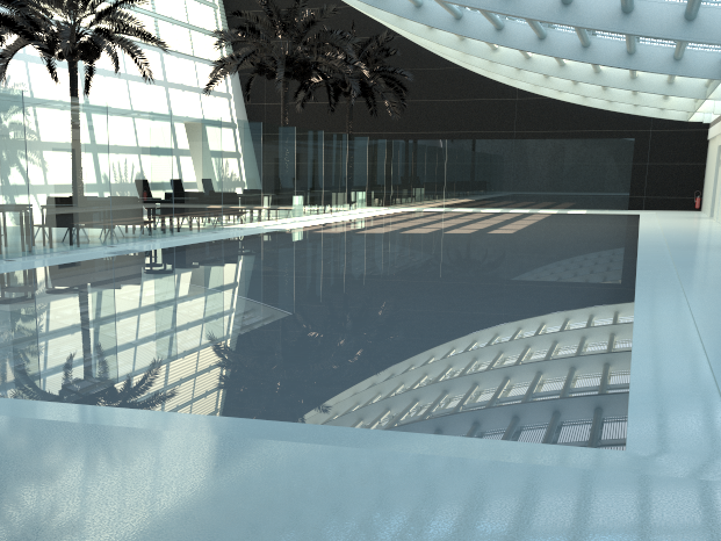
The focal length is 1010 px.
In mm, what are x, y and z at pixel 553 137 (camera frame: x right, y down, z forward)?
(7532, -5067, 42350)

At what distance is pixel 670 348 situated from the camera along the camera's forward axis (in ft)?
28.4

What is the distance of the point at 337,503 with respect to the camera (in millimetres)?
4245

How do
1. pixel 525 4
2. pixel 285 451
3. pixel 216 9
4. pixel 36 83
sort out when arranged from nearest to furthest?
1. pixel 285 451
2. pixel 525 4
3. pixel 36 83
4. pixel 216 9

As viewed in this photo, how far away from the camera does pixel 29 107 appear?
1701cm

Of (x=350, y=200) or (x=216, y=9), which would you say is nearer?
(x=350, y=200)

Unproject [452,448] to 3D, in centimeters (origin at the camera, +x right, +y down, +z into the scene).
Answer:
(49, 93, 530)

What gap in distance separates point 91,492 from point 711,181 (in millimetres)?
35184

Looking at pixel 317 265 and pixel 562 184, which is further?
pixel 562 184

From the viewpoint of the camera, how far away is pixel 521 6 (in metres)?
17.9

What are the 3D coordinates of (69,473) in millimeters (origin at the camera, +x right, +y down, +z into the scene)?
(-1364, 934, 4582)

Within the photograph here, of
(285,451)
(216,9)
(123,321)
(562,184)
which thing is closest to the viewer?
(285,451)

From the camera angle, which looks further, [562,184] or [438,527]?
[562,184]

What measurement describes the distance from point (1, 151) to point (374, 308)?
8.08 m

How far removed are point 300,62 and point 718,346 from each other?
25470 millimetres

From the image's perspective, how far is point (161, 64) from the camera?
37.9m

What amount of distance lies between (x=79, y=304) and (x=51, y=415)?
5423 millimetres

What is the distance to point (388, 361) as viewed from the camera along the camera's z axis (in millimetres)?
7915

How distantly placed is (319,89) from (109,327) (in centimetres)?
3604

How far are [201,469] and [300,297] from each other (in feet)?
24.0

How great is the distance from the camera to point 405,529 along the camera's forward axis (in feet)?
12.9

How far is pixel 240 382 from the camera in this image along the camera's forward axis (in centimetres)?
700

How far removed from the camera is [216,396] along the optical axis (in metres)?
6.53
